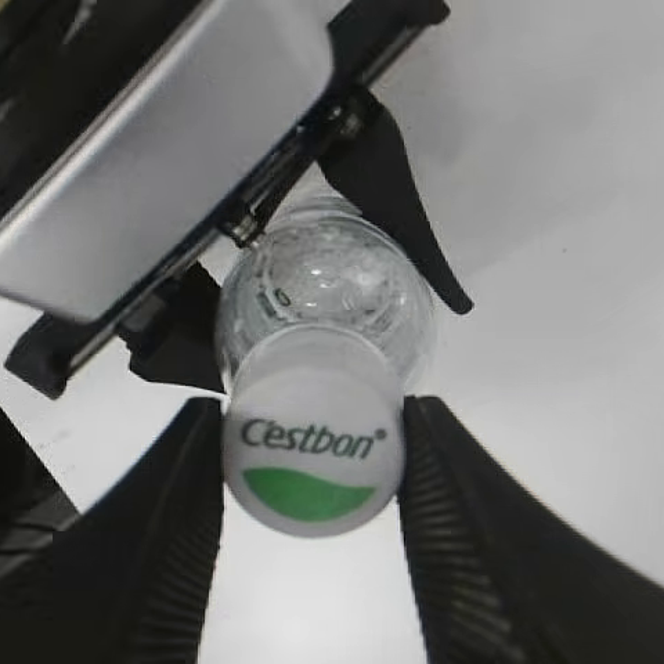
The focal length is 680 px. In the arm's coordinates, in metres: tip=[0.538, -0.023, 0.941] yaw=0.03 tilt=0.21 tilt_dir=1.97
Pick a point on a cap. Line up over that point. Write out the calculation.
Cap: at (311, 464)
Spot straight below the gripper: (315, 449)
Gap right in the picture: about 0.000 m
Gap up in the picture: about 0.003 m
Picture right, in the arm's axes = (cos(yaw), sin(yaw)) = (cos(0.03), sin(0.03)) = (1.000, 0.030)
Picture up, in the arm's axes = (-sin(yaw), cos(yaw)) = (-0.030, 1.000)
Move = gap right * picture right + gap up * picture up = 0.000 * (1.000, 0.030) + 0.003 * (-0.030, 1.000) = (0.000, 0.003) m
New position = tip + move = (0.538, -0.023) + (0.000, 0.003) = (0.538, -0.020) m
Length of the move = sqrt(0.000^2 + 0.003^2) = 0.003 m
Lined up already (within 0.02 m)? 0.003 < 0.02, so yes
